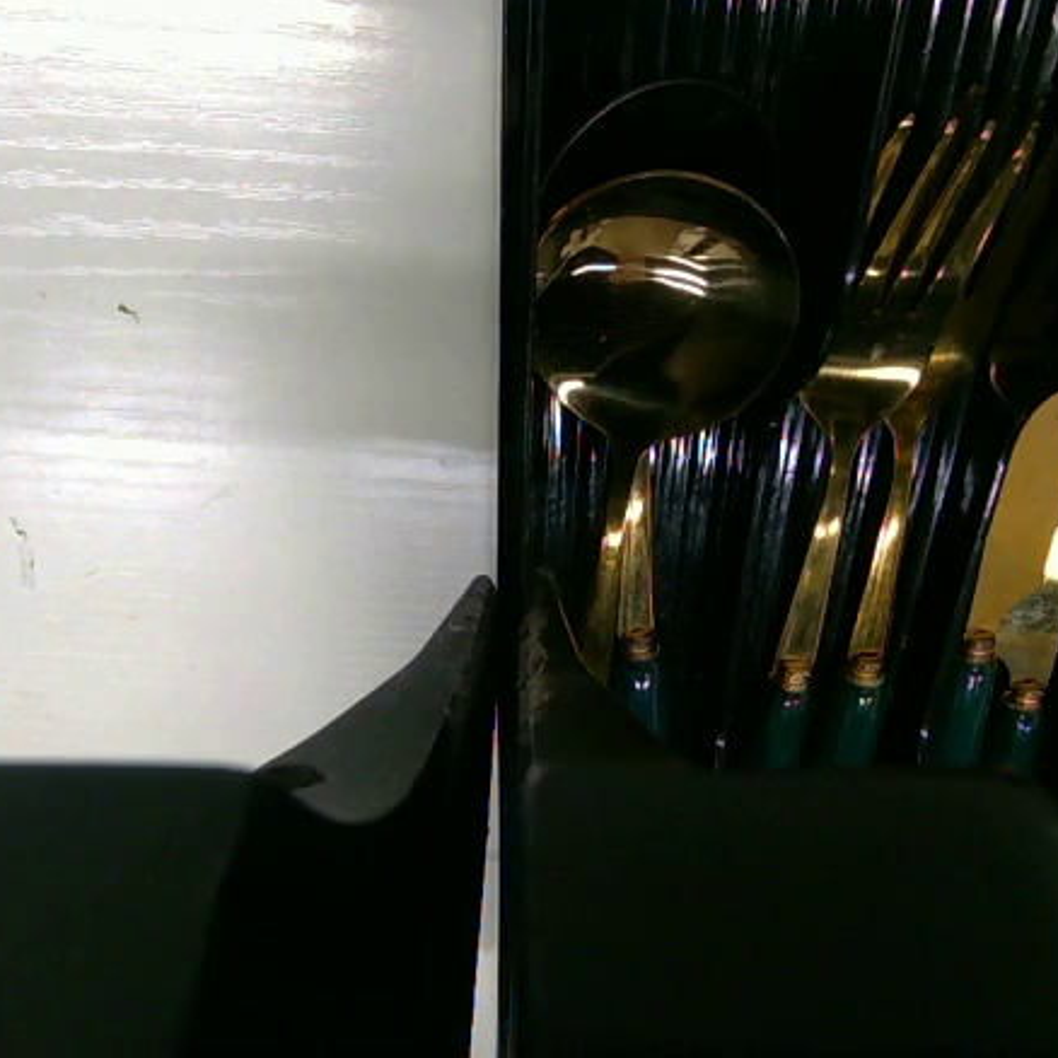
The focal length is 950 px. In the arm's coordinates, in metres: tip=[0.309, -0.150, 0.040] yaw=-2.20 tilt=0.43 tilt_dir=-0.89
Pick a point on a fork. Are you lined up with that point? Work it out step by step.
Fork: pixel (882, 339)
Where the gripper would land: (498, 510)
Offset right in the picture ≈ 0.064 m
Offset up in the picture ≈ 0.033 m
Picture right, in the arm's axes = (cos(yaw), sin(yaw)) = (cos(-2.20), sin(-2.20)) = (-0.589, -0.808)
Picture up, in the arm's axes = (-sin(yaw), cos(yaw)) = (0.808, -0.589)
Move = offset right · picture right + offset up · picture up = 0.064 · (-0.589, -0.808) + 0.033 · (0.808, -0.589) = (-0.011, -0.071) m
Target = tip + move = (0.309, -0.150) + (-0.011, -0.071) = (0.298, -0.221) m
Distance to move = √((-0.011)² + (-0.071)²) = 0.072 m
Lined up (within 0.02 m)? 0.072 ≥ 0.02, so no
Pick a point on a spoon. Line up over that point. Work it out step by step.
Spoon: pixel (670, 283)
Where the gripper would land: (498, 510)
Offset right in the picture ≈ 0.026 m
Offset up in the picture ≈ 0.045 m
Picture right, in the arm's axes = (cos(yaw), sin(yaw)) = (cos(-2.20), sin(-2.20)) = (-0.589, -0.808)
Picture up, in the arm's axes = (-sin(yaw), cos(yaw)) = (0.808, -0.589)
Move = offset right · picture right + offset up · picture up = 0.026 · (-0.589, -0.808) + 0.045 · (0.808, -0.589) = (0.021, -0.048) m
Target = tip + move = (0.309, -0.150) + (0.021, -0.048) = (0.330, -0.198) m
Distance to move = √(0.021² + (-0.048)²) = 0.052 m
Already lined up (within 0.02 m)? 0.052 ≥ 0.02, so no
